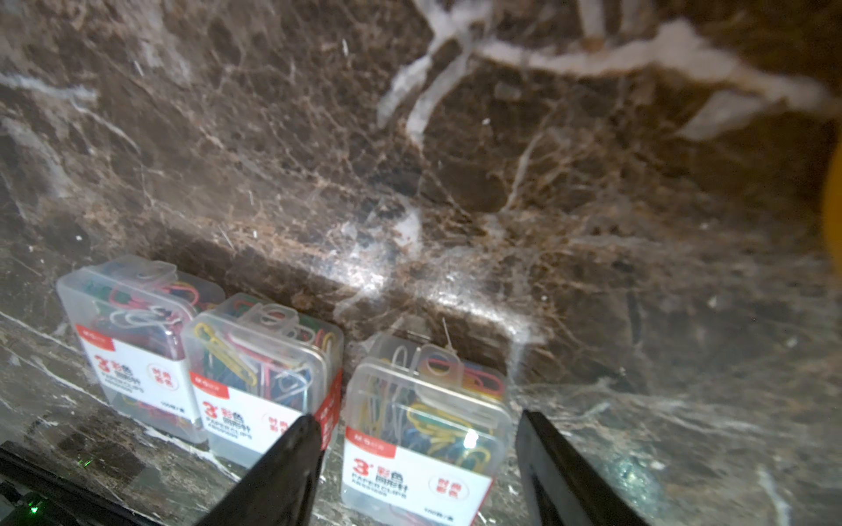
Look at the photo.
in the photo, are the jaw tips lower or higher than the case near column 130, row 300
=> Lower.
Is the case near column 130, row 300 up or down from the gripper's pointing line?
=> Up.
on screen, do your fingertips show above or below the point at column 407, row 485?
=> Above.
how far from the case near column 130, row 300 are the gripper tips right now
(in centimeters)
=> 11.3 centimeters.
